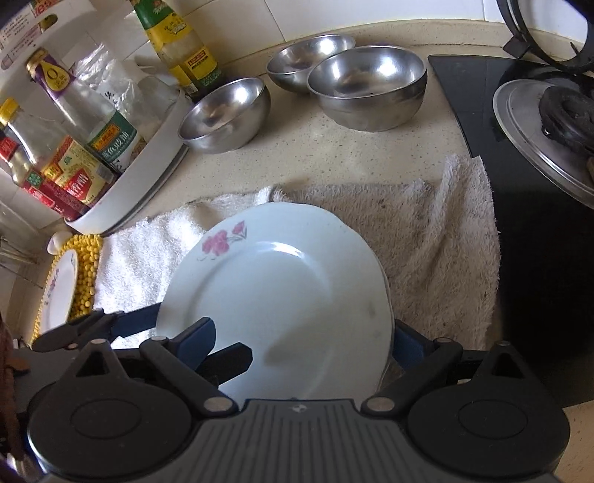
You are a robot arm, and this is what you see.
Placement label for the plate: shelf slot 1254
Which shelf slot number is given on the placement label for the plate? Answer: Shelf slot 1254
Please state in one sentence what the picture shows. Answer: The picture shows a gripper at a white floral plate on a kitchen counter, with metal bowls, condiment bottles and a black cooktop nearby.
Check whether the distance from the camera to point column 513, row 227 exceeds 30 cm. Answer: no
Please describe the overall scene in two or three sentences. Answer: A robotic gripper is positioned at a plate with a pink floral decoration, which is over a cloth on a kitchen counter. Metal bowls stand near the tiled wall, and several bottles are gathered in a white holder on the left. A black cooktop with a glass lid on it occupies the right side.
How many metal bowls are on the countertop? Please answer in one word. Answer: Three
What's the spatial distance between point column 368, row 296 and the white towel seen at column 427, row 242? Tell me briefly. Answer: roughly 6.7 cm
